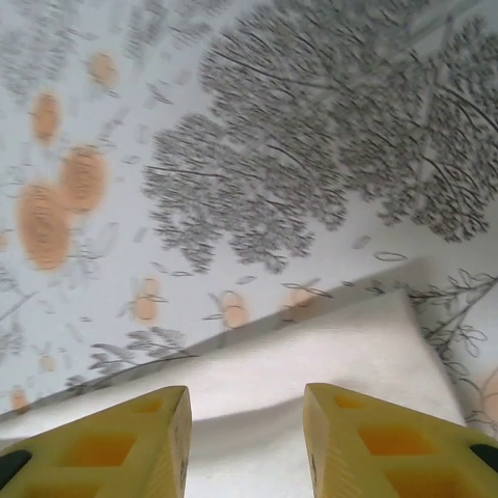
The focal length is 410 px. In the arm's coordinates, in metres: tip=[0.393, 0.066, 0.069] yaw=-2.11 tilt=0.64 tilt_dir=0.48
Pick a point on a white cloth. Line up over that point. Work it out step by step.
White cloth: at (367, 348)
Where the gripper would land: (327, 337)
Error right in the image ≈ 0.014 m
Error up in the image ≈ -0.001 m
Image right, in the arm's axes = (cos(yaw), sin(yaw)) = (cos(-2.11), sin(-2.11)) = (-0.513, -0.858)
Image up, in the arm's axes = (-sin(yaw), cos(yaw)) = (0.858, -0.513)
Move = error right × image right + error up × image up = 0.014 × (-0.513, -0.858) + (-0.001) × (0.858, -0.513) = (-0.008, -0.011) m
Goal = tip + move = (0.393, 0.066) + (-0.008, -0.011) = (0.385, 0.055) m
Length of the move = √((-0.008)² + (-0.011)²) = 0.014 m
Lined up before moving (within 0.02 m)? 0.014 < 0.02, so yes
